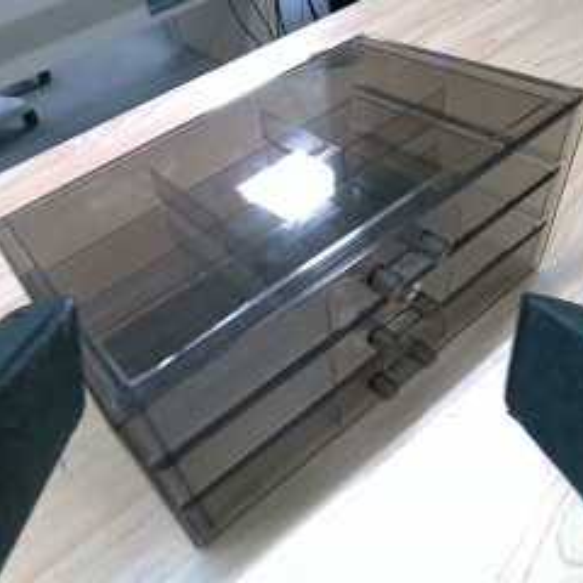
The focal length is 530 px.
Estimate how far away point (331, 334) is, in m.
0.196
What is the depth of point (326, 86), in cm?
29.9
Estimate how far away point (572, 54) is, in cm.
44.3
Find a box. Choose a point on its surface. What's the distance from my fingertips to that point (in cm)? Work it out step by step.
Where the fingertips would meet: at (283, 326), depth ≈ 11.4 cm
Box: at (278, 253), depth ≈ 19.7 cm
Forward = object depth − fingertip depth = 19.7 − 11.4 = 8.3 cm
Right of the fingertips ≈ 0.5 cm
Down from the fingertips ≈ -2.2 cm
Distance = √(forward² + right² + down²) = √(8.3² + 0.5² + (-2.2)²) = 8.6 cm
